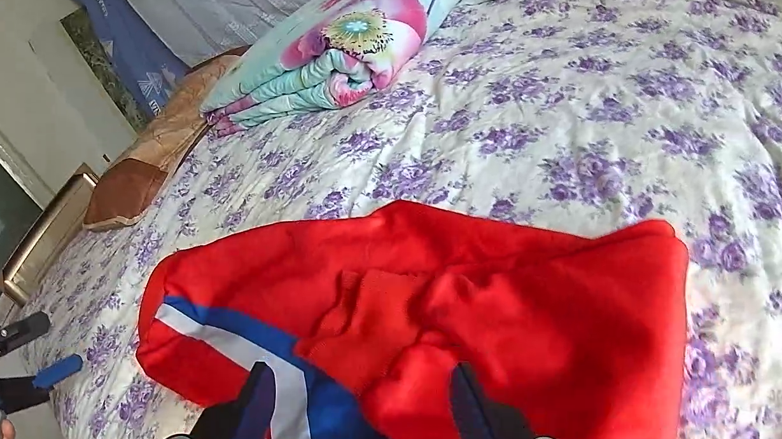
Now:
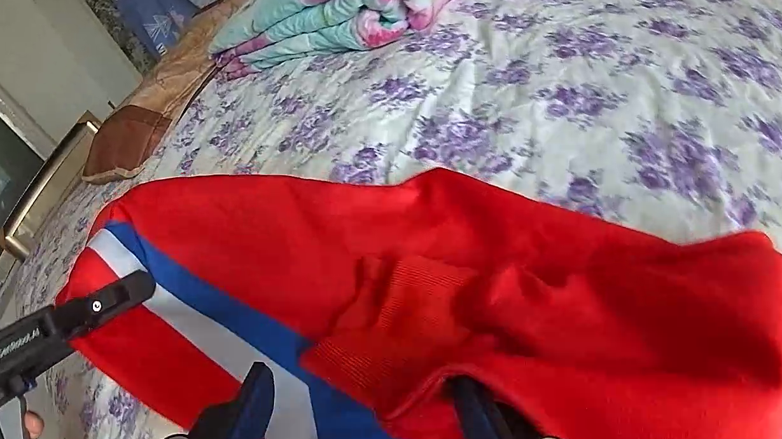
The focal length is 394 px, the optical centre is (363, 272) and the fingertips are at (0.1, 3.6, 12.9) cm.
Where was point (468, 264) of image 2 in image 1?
[419, 272]
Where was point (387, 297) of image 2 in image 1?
[357, 303]
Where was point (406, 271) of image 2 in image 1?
[371, 283]
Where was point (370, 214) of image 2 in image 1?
[346, 240]
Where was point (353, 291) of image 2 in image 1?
[333, 298]
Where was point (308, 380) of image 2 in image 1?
[300, 366]
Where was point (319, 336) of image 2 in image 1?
[307, 335]
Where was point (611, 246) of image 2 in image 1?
[532, 245]
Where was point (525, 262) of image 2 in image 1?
[463, 266]
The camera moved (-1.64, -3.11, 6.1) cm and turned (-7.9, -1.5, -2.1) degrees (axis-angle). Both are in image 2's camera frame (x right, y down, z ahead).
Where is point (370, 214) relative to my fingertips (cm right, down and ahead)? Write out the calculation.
Same point in image 1: (346, 240)
Lens distortion: small
Without the rotation = (346, 240) rotated by (7.9, 1.5, 2.1) degrees = (358, 184)
Disparity in y = 184 - 214 = -30 px
Pixels from centre = 184 - 272 = -88 px
Depth = (focal length * move down - pixels from centre * move ahead) / disparity = (394 * (-3.11) - (-88) * 6.1) / (-30) = (-1225.34 - (-536.8)) / (-30) = -688.54 / (-30) = 23.0 cm
Right of the camera = (x - centre x) * depth / focal length = (370 - 363) * 23.0 / 394 = 0.4 cm
Down from the camera = (y - centre y) * depth / focal length = (214 - 272) * 23.0 / 394 = -3.4 cm
Offset = (right, down, depth) - fingertips = (0.4, -3.4, 23.0) - (0.1, 3.6, 12.9) = (0.3, -7.0, 10.1) cm
Between the fingers? no
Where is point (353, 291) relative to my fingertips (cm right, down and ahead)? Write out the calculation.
Same point in image 1: (333, 298)
Lens distortion: small
Without the rotation = (333, 298) rotated by (7.9, 1.5, 2.1) degrees = (343, 243)
Disparity in y = 243 - 291 = -48 px
Pixels from centre = 243 - 272 = -29 px
Depth = (focal length * move down - pixels from centre * move ahead) / disparity = (394 * (-3.11) - (-29) * 6.1) / (-48) = (-1225.34 - (-176.9)) / (-48) = -1048.44 / (-48) = 21.8 cm
Right of the camera = (x - centre x) * depth / focal length = (353 - 363) * 21.8 / 394 = -0.6 cm
Down from the camera = (y - centre y) * depth / focal length = (291 - 272) * 21.8 / 394 = 1.1 cm
Offset = (right, down, depth) - fingertips = (-0.6, 1.1, 21.8) - (0.1, 3.6, 12.9) = (-0.7, -2.5, 8.9) cm
Between the fingers? no
